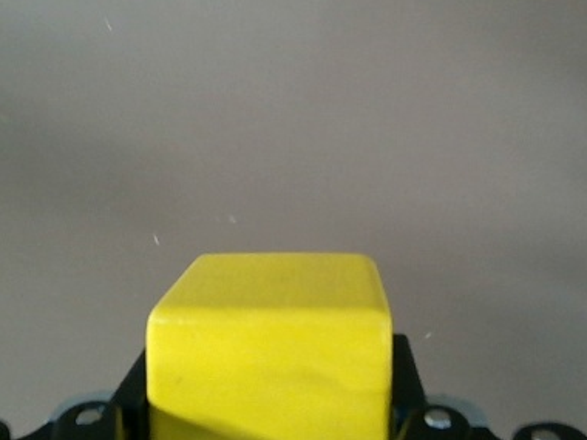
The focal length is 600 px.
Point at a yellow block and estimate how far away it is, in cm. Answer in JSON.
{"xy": [269, 346], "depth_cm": 12.1}
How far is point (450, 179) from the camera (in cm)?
38.0
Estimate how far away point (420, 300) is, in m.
0.39
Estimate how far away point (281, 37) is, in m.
0.38
